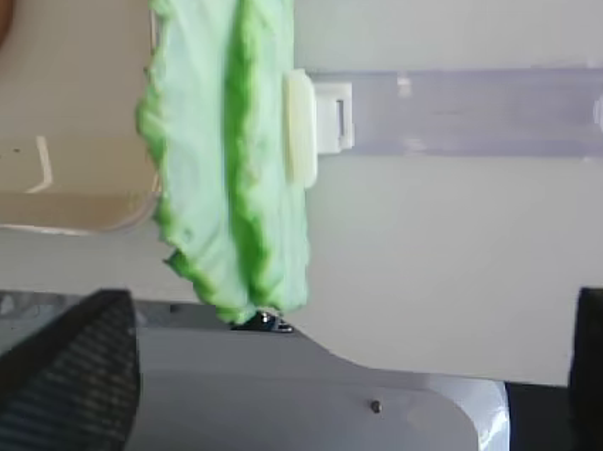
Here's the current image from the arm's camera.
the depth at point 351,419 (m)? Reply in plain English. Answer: Point 351,419 lies at roughly 0.57 meters from the camera.
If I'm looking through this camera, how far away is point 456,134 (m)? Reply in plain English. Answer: The z-distance from the camera to point 456,134 is 0.27 meters.
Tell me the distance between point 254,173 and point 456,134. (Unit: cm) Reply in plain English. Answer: distance from point 254,173 to point 456,134 is roughly 11 centimeters
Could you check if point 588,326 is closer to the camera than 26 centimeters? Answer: yes
